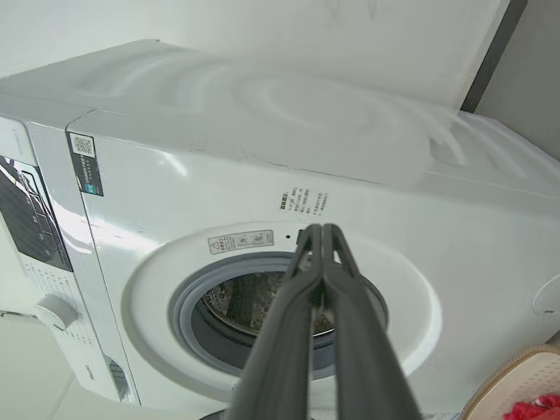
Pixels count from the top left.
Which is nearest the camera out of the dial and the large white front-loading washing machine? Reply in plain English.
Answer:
Between the dial and the large white front-loading washing machine, the one closer to the camera is the large white front-loading washing machine.
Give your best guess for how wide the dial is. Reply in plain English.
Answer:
In reality, the dial is 5.5 cm wide.
